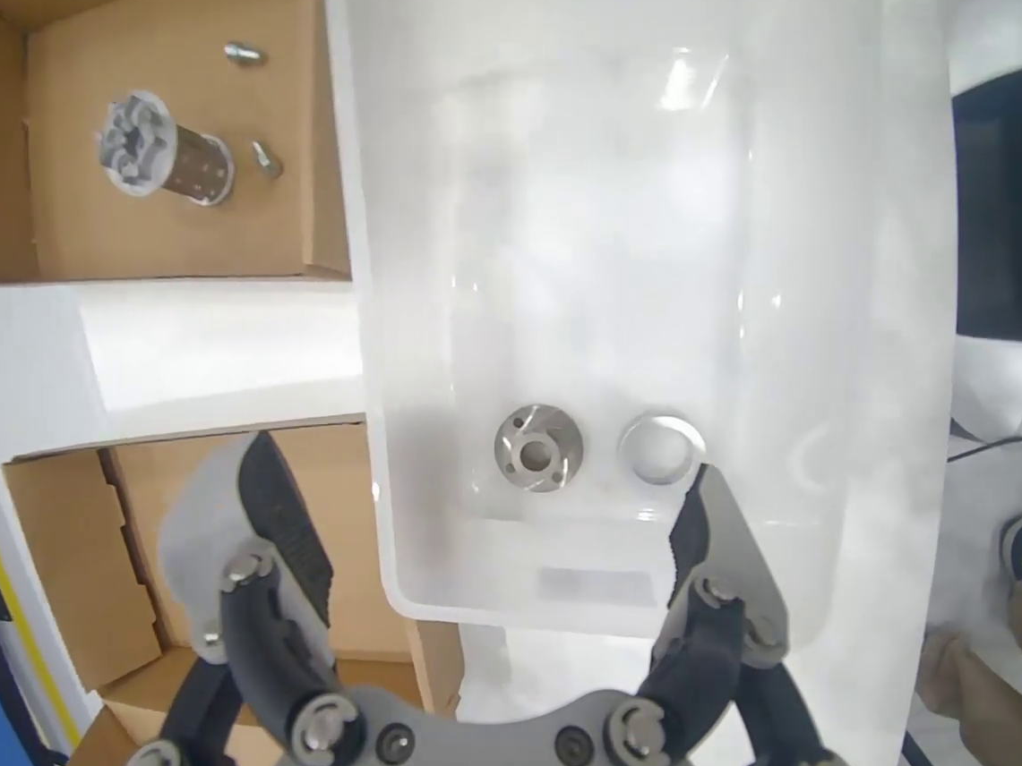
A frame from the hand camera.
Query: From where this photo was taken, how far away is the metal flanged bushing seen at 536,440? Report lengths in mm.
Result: around 255 millimeters
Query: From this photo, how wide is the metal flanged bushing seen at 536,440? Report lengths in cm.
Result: around 5.3 centimeters
